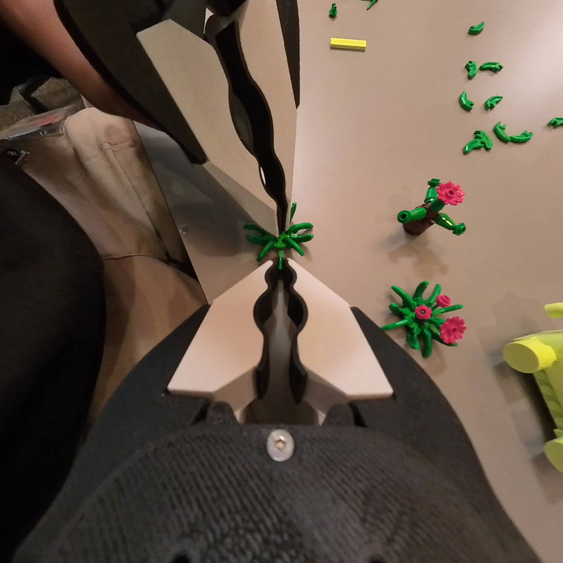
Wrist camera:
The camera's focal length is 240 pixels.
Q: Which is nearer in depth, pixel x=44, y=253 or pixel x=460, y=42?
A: pixel x=44, y=253
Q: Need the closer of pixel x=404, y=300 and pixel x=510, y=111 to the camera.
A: pixel x=404, y=300
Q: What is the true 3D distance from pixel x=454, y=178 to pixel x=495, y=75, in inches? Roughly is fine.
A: 5
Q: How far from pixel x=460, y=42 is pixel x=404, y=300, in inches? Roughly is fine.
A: 10
